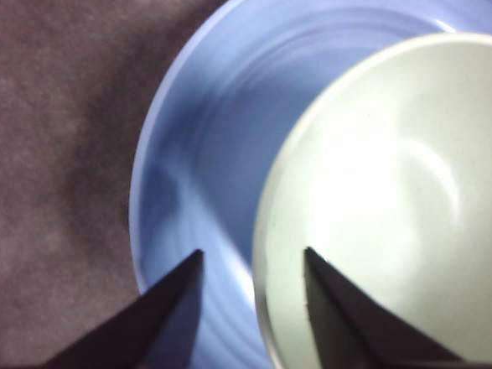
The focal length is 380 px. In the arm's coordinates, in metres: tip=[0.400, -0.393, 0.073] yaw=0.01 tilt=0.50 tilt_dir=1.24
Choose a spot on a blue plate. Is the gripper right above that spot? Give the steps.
Blue plate: pixel (238, 85)
Where the gripper would land: (258, 259)
Gap right in the picture ≈ -0.002 m
Gap up in the picture ≈ 0.068 m
Picture right, in the arm's axes = (cos(yaw), sin(yaw)) = (cos(0.01), sin(0.01)) = (1.000, 0.010)
Picture up, in the arm's axes = (-sin(yaw), cos(yaw)) = (-0.010, 1.000)
Move = gap right · picture right + gap up · picture up = -0.002 · (1.000, 0.010) + 0.068 · (-0.010, 1.000) = (-0.003, 0.068) m
Target = tip + move = (0.400, -0.393) + (-0.003, 0.068) = (0.397, -0.325) m
Length of the move = √((-0.003)² + 0.068²) = 0.068 m
Lined up (within 0.02 m)? 0.068 ≥ 0.02, so no
